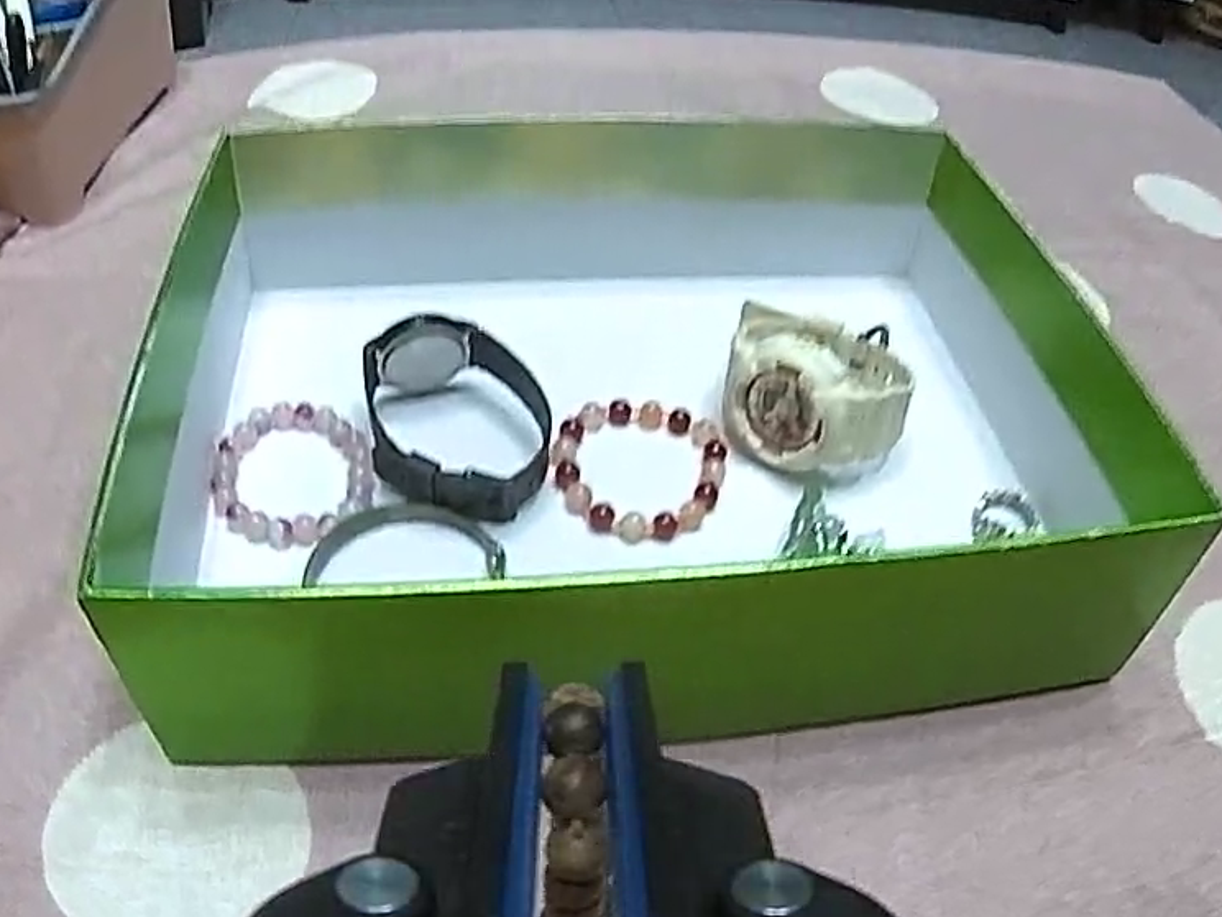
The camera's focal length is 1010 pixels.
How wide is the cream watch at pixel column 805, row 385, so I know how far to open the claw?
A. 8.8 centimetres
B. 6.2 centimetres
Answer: B. 6.2 centimetres
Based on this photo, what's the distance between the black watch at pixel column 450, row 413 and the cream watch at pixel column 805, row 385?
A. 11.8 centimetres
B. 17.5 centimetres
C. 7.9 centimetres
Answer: A. 11.8 centimetres
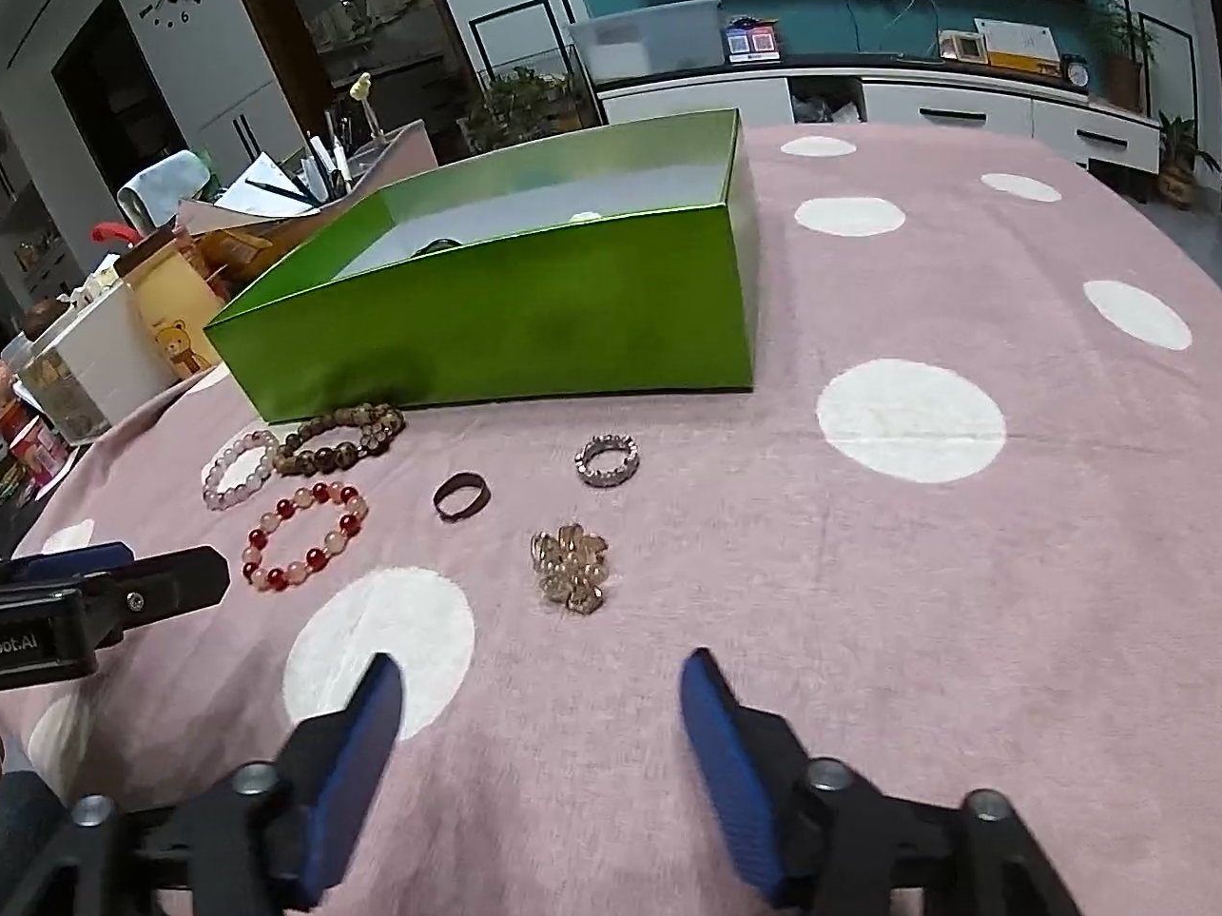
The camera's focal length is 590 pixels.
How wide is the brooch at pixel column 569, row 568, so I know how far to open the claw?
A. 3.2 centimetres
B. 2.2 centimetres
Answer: B. 2.2 centimetres
